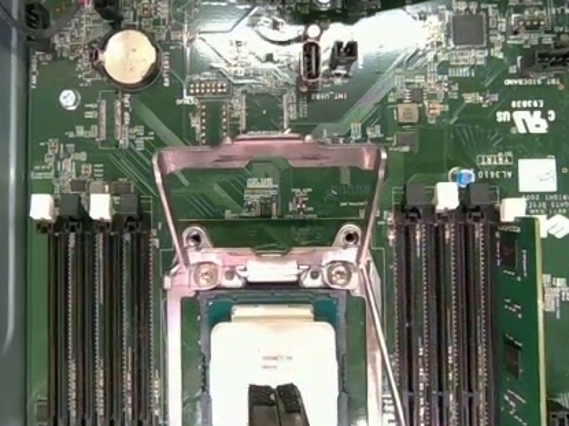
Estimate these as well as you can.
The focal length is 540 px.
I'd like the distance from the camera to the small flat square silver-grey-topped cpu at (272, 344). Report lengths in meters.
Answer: About 0.19 m from the camera.
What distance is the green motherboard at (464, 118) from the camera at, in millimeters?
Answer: Looks like 197 mm.
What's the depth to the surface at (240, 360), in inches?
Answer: I'd say 7 in.
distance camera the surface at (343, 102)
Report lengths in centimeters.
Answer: Around 20 cm.
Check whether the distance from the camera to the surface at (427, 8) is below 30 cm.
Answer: yes
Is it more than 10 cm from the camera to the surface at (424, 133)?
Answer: yes
